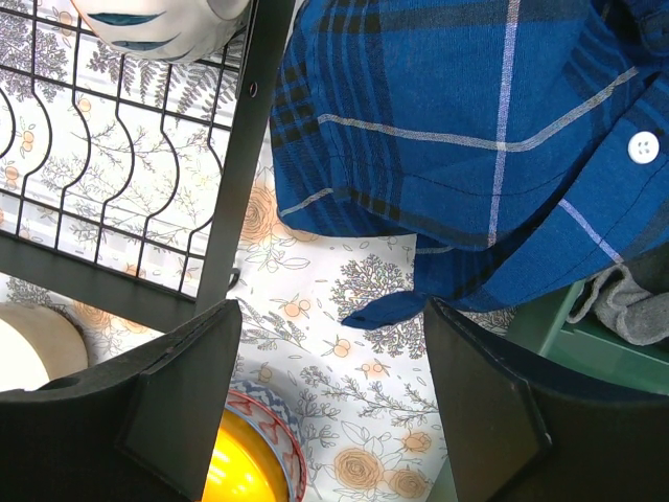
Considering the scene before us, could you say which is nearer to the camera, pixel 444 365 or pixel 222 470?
pixel 444 365

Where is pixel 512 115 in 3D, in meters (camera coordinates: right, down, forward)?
(0.057, -0.045, 0.131)

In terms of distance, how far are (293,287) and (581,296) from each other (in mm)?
185

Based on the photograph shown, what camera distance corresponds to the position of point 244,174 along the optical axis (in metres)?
0.251

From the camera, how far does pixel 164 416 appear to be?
3.32 inches

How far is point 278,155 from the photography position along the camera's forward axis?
218 mm

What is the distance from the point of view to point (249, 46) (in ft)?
0.676

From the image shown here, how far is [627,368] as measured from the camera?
263mm

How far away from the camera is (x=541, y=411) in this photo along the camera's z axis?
0.065 meters

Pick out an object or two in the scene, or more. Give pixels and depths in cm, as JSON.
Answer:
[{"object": "yellow bowl", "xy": [246, 471], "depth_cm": 23.5}, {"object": "blue plaid cloth", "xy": [460, 126], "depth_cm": 14.3}]

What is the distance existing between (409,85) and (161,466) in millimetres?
137

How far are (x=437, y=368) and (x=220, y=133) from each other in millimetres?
231

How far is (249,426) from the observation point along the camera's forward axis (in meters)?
0.249

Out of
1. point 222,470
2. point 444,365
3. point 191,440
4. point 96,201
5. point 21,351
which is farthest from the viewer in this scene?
point 96,201

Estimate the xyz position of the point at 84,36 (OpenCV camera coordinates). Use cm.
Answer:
(-18.2, -15.9, 29.5)

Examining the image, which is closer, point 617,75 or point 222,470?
point 617,75

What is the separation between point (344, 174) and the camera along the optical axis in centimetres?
20.8

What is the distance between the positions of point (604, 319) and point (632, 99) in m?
0.106
